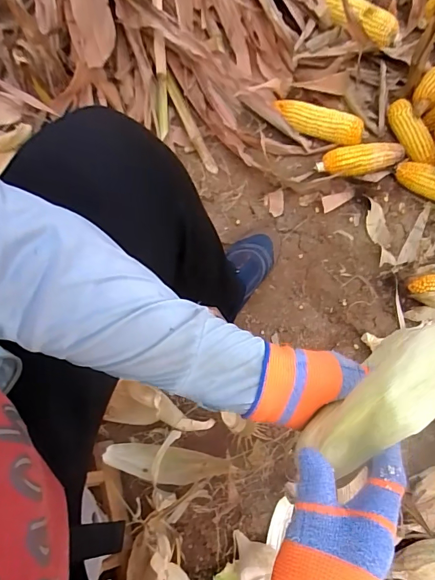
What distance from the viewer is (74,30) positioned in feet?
3.26

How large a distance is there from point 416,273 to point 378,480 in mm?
574

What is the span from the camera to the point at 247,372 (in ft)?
0.98

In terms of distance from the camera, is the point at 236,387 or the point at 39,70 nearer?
the point at 236,387

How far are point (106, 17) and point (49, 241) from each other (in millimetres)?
805

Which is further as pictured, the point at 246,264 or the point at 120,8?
the point at 120,8

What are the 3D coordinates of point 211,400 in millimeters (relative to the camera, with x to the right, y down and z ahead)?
(-4, 90, 309)

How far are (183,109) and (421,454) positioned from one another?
0.84 m

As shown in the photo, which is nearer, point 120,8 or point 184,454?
point 184,454

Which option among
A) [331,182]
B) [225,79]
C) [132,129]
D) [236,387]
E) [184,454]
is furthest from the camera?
[225,79]

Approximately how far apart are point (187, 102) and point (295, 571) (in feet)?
3.10

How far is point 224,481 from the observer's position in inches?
22.83

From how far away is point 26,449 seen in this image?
0.818 feet

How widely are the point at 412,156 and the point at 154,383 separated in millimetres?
782

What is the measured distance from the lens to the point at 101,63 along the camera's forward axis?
909 millimetres

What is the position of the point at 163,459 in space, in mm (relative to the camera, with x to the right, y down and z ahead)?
(-85, 274, 613)

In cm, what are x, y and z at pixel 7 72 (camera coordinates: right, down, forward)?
(-41.0, -40.9, 106.0)

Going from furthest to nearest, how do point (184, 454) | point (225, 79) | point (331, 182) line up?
point (225, 79) → point (331, 182) → point (184, 454)

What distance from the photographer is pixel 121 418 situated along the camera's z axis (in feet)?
2.24

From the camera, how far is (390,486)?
0.718 feet

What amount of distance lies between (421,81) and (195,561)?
38.23 inches

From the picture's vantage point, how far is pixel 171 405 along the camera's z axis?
65.2 cm

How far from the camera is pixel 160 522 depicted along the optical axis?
1.777 feet
